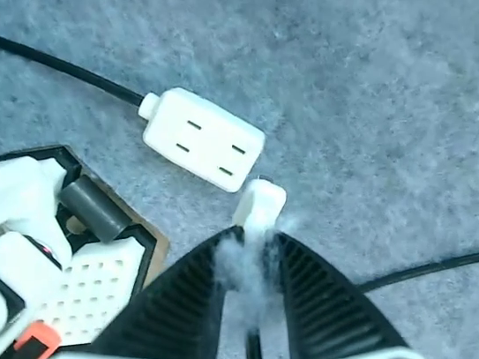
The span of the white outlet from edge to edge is 3 cm.
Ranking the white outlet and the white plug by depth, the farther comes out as the white outlet.
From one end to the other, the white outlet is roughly 6 cm.
